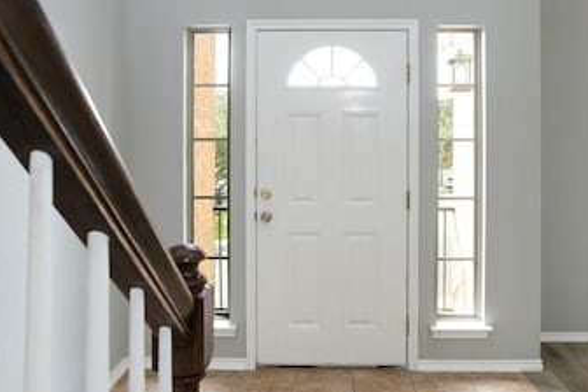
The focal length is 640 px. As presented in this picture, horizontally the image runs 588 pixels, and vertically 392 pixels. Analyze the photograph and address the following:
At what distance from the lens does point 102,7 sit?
3.36 meters

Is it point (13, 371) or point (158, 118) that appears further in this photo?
point (158, 118)

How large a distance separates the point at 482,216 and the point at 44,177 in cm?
346

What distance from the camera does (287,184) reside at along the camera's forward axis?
3.74 metres

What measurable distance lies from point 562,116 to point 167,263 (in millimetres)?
3747

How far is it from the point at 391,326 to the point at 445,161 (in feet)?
3.35

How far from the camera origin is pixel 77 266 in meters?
3.05

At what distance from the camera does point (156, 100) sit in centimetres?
374

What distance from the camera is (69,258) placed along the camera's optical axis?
2.92m

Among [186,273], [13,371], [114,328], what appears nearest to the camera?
[186,273]

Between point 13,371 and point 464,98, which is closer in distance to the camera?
point 13,371

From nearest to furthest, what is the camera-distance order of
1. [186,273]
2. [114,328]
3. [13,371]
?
[186,273], [13,371], [114,328]

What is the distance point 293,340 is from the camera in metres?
3.81

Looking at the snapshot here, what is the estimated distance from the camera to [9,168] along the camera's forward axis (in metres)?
2.46

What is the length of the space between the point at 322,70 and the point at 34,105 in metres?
3.26

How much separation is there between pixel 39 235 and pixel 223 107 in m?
3.36

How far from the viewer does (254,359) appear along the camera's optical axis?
3813 mm

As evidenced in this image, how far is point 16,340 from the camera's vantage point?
2446 millimetres

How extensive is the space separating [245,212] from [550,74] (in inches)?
84.2

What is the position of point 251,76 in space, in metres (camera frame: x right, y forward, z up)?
(-0.25, 3.69, 0.70)

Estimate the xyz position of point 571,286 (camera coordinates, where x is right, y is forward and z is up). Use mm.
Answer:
(1796, 4095, -580)

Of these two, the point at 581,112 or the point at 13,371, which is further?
the point at 581,112

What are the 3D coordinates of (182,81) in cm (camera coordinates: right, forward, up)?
(-64, 373, 67)
